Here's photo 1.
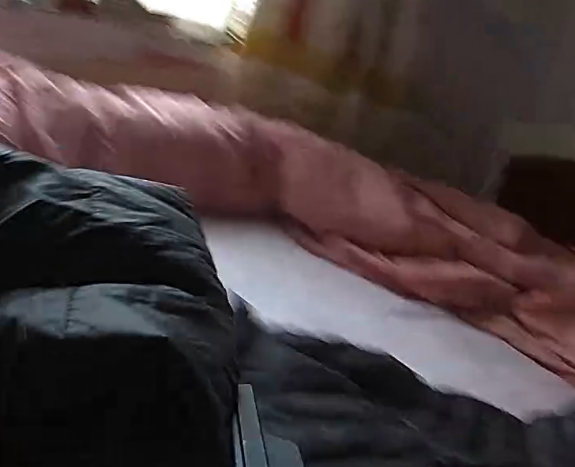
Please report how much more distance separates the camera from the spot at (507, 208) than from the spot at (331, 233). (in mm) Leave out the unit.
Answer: 569
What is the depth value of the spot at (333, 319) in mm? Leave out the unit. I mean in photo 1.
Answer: 648
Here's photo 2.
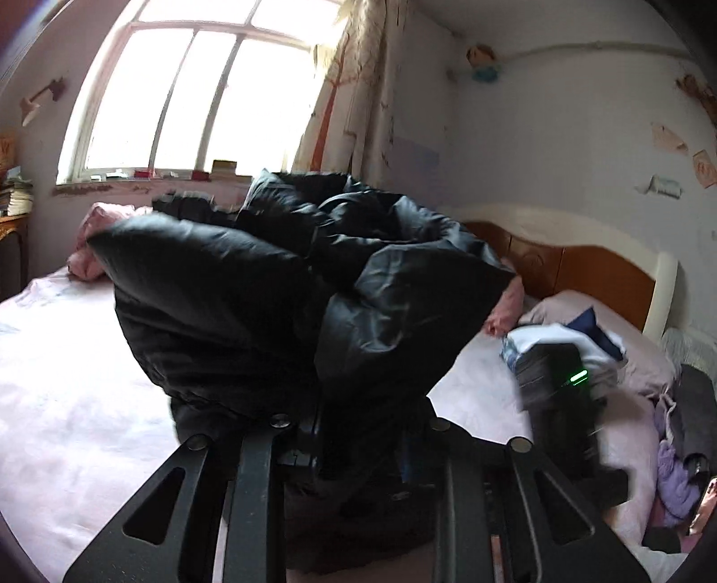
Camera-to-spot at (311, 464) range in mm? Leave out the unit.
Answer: 68
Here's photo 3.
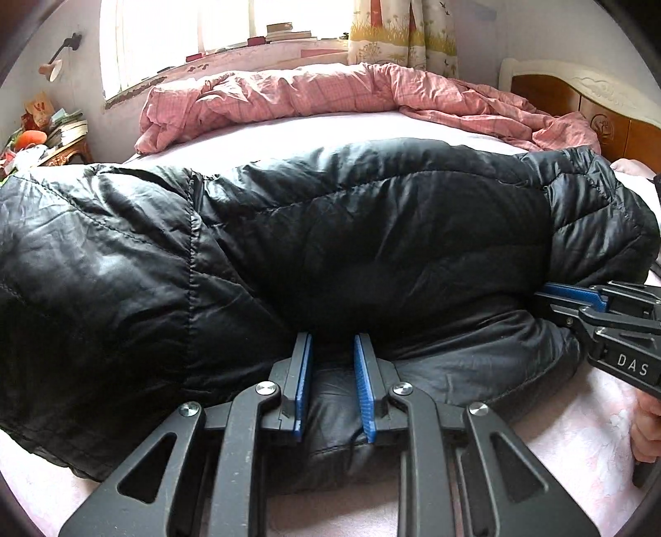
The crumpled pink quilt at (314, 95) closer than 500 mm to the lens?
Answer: No
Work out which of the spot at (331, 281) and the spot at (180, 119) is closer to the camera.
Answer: spot at (331, 281)
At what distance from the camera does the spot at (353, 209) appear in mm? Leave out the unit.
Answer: 116
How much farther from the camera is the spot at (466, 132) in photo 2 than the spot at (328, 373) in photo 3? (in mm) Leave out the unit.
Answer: 1355
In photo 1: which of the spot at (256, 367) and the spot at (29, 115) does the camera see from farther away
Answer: spot at (29, 115)
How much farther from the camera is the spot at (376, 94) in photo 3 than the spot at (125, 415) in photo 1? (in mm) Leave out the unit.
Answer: 660
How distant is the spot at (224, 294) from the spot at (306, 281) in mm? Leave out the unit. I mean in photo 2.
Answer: 32
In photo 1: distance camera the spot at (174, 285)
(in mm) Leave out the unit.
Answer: 112
